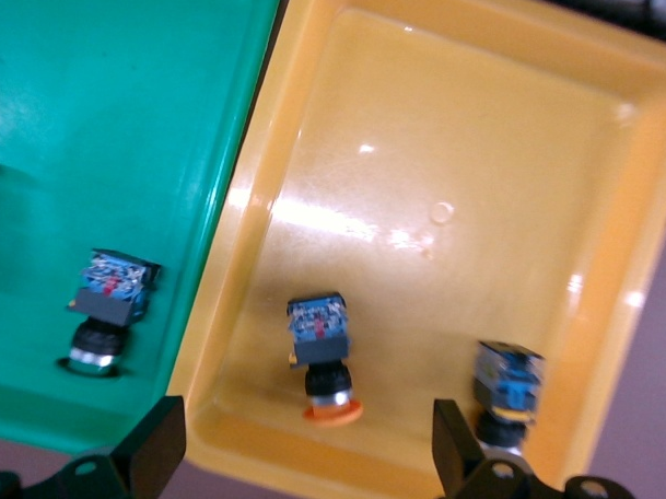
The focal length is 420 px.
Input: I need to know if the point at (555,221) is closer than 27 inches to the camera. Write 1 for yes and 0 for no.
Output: 1
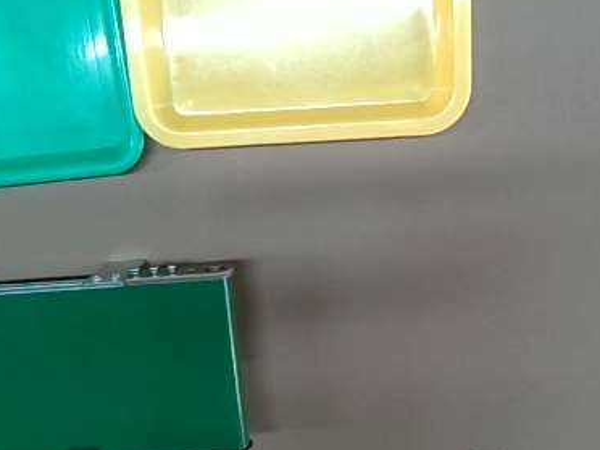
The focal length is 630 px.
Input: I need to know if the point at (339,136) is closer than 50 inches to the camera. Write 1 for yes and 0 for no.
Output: 1
